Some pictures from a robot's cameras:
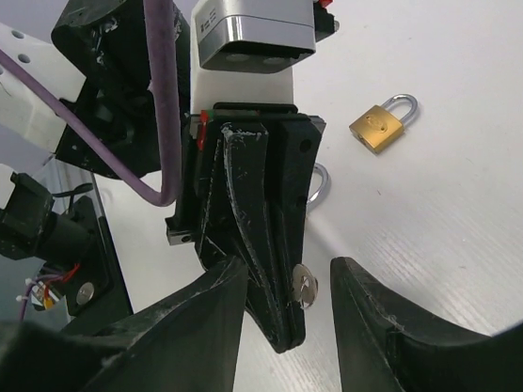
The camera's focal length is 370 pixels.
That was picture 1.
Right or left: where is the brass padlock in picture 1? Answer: Right.
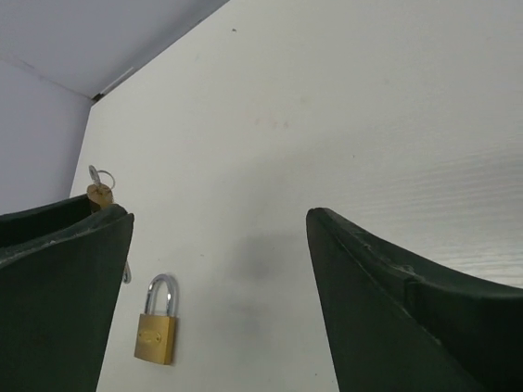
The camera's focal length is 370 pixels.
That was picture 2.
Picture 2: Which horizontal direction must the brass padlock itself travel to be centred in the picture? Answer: Right.
